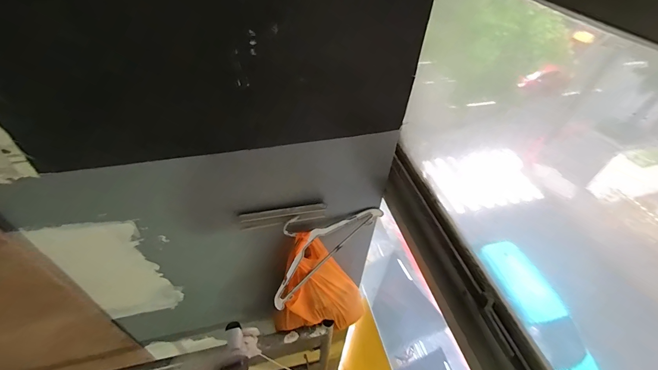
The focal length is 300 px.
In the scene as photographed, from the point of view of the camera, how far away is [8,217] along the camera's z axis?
0.603 m

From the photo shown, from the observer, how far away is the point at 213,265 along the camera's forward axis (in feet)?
2.981

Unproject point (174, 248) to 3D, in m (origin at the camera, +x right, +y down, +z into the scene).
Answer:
(-0.408, 0.168, 0.799)

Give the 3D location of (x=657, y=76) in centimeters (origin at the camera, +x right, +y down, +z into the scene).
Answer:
(52.2, -17.3, 48.1)

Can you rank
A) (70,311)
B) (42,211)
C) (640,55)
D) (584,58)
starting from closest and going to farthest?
(640,55) < (584,58) < (42,211) < (70,311)

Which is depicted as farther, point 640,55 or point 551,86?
point 551,86

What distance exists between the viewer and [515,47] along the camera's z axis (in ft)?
2.085

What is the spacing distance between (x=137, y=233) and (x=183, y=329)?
20.94 inches

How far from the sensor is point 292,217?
0.793m

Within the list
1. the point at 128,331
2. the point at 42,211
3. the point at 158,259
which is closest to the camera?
the point at 42,211

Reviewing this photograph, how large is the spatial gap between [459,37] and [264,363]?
160.7cm

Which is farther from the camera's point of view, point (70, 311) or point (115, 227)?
point (70, 311)

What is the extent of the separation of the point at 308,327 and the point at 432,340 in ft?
5.607

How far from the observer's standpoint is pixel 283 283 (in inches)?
34.36

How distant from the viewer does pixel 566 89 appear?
23.21 inches

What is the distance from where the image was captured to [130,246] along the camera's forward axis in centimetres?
74.3

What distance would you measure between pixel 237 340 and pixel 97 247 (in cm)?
42.9

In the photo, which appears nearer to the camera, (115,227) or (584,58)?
(584,58)

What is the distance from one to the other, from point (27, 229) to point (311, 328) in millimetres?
821

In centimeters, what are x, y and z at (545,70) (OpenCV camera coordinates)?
(44.1, -23.2, 61.5)

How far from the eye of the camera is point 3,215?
59.8 centimetres

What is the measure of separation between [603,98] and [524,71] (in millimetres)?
147

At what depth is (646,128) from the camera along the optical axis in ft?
1.651
